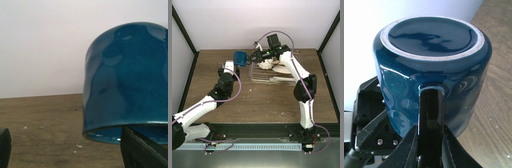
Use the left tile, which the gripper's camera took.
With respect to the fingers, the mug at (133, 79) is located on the right.
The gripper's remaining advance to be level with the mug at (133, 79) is 1.1 centimetres.
